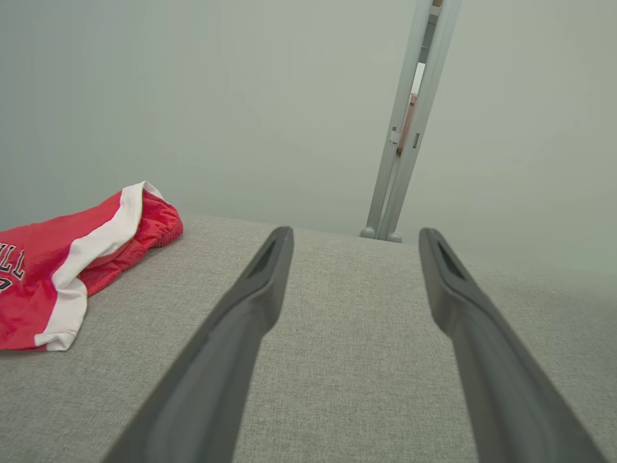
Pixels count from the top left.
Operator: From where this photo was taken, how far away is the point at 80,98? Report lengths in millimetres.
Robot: approximately 709 mm
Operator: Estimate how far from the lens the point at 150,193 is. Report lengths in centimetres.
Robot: approximately 41.3 cm
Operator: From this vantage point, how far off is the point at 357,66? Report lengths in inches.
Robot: approximately 25.5 in
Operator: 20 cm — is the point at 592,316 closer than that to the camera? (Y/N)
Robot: N
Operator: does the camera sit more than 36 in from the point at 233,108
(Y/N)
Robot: N
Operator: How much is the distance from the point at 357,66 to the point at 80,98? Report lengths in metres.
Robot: approximately 0.599 m
